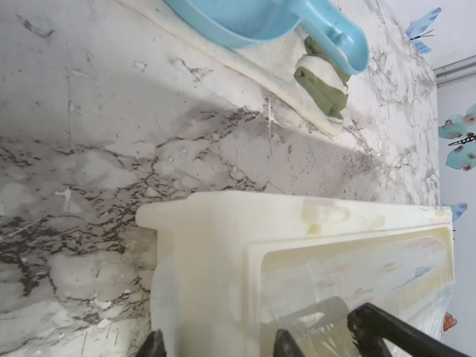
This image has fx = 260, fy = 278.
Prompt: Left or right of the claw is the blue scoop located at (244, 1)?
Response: Measured against the claw, the blue scoop located at (244, 1) lies right.

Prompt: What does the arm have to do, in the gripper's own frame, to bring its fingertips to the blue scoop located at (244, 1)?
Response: The hand-frame displacement from the fingertips to the blue scoop located at (244, 1) is 23 millimeters right, 121 millimeters up and 161 millimeters forward.

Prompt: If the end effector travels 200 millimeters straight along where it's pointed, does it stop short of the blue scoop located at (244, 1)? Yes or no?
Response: No.

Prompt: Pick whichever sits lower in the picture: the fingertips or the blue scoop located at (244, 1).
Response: The fingertips are lower in the picture.

